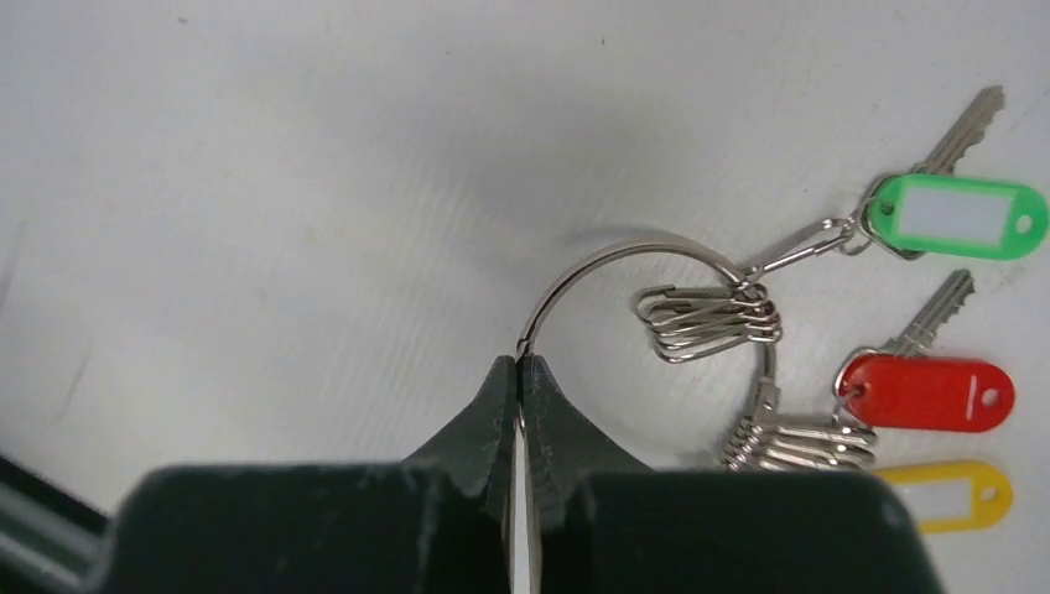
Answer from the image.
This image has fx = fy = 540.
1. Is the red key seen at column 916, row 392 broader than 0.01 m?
Yes.
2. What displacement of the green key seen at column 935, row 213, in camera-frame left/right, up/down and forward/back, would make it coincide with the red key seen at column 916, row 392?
Left 0.001 m, down 0.053 m and forward 0.006 m.
